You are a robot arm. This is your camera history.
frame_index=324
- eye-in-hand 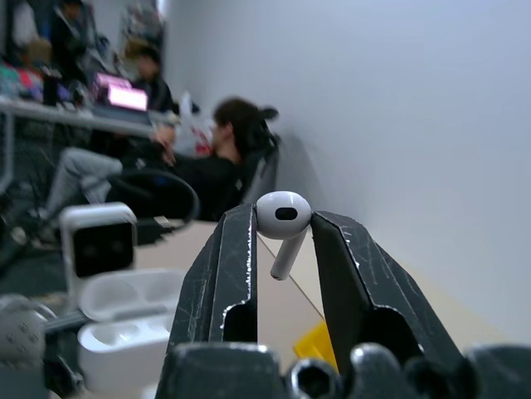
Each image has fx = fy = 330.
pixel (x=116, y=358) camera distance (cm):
14.2
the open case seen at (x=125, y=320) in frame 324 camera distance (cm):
15.8
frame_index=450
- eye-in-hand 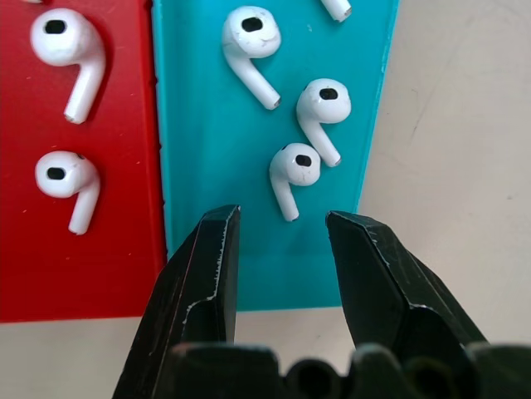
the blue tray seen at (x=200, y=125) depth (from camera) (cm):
10.6
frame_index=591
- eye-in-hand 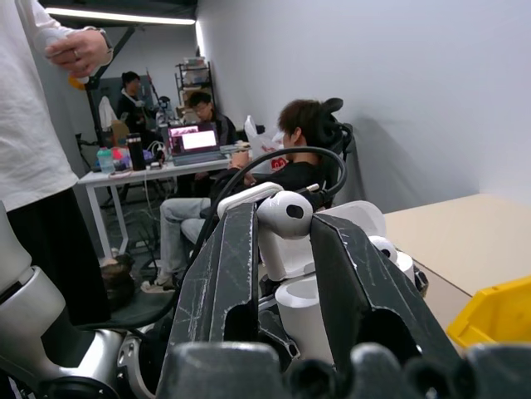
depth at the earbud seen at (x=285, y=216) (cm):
9.9
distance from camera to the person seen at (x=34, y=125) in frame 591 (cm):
77.9
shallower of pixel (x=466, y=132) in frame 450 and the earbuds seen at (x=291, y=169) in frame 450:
earbuds seen at (x=291, y=169) in frame 450
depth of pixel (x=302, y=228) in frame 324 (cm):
10.4
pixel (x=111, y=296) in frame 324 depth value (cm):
18.5
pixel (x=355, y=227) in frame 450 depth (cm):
8.5
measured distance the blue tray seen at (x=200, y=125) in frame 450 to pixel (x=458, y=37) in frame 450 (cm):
9.4
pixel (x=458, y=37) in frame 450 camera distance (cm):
11.2
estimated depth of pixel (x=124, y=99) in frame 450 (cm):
9.8
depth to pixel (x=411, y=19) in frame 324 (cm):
90.0
